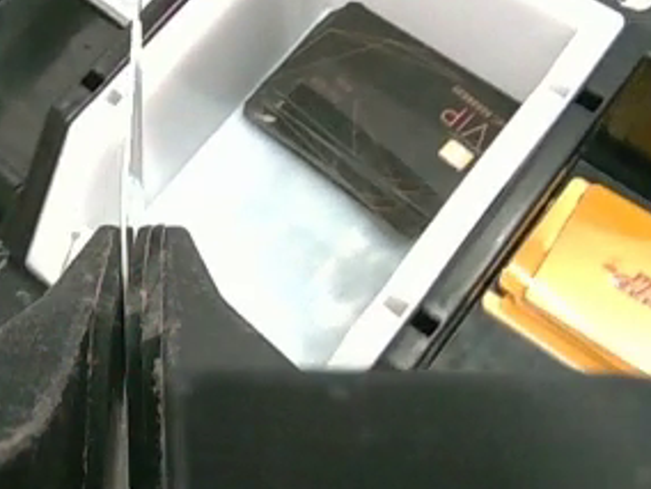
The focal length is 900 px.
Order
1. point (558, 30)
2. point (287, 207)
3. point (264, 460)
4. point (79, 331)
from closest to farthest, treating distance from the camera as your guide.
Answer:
point (264, 460), point (79, 331), point (558, 30), point (287, 207)

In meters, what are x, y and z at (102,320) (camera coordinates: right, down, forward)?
(-0.025, 0.008, 0.098)

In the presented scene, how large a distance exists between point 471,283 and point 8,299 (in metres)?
0.181

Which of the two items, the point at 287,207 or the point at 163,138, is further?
the point at 287,207

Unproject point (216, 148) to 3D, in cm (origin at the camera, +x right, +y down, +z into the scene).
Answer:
(-4.5, -3.9, 36.5)

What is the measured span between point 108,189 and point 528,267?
151 millimetres

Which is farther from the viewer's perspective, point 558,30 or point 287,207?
point 287,207

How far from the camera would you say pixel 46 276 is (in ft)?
1.039

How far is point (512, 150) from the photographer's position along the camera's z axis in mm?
284

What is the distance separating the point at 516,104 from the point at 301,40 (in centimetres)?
9.0

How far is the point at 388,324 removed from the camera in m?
0.267

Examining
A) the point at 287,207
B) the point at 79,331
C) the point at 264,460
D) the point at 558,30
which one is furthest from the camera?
the point at 287,207

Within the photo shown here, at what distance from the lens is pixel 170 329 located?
0.096 meters

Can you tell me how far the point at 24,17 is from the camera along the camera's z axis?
1.257 feet

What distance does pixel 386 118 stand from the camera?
35.8 cm

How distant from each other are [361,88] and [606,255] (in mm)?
109

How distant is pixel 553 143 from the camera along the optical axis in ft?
0.934

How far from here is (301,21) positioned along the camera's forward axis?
36.4 cm

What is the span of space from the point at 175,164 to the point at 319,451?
1.075 ft

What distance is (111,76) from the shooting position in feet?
0.950

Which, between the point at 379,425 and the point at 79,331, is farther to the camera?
the point at 79,331

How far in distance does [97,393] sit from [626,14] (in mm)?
362

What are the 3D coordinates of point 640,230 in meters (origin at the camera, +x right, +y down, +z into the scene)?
(0.113, -0.006, 0.350)
